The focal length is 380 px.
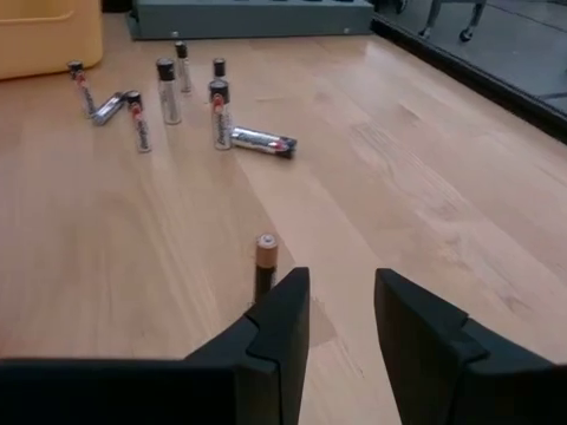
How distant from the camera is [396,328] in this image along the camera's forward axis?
84mm

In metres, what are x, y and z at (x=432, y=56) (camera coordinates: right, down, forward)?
(0.191, -0.200, 0.480)

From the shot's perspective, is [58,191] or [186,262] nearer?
[186,262]

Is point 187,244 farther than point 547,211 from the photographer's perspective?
No

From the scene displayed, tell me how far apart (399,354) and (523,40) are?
4.600 m

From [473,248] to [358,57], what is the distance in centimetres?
33.7

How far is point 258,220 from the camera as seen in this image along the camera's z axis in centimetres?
23.9

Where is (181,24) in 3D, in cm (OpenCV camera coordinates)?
(-12.2, -22.6, 46.8)

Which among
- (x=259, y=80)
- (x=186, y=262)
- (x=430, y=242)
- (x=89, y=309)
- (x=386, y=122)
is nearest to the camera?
(x=89, y=309)

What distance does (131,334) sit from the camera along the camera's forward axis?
6.91 inches

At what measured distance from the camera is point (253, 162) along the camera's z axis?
0.940 feet

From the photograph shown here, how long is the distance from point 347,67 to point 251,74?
0.120m

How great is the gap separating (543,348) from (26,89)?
431 millimetres

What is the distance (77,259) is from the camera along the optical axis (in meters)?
0.207

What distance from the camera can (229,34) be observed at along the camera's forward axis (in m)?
0.495

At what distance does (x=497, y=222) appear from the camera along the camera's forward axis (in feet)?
0.821

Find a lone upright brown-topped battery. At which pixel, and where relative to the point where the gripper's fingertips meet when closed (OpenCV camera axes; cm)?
(267,262), offset (-2.4, 0.3, 6.1)

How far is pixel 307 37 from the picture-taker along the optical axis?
1.750ft
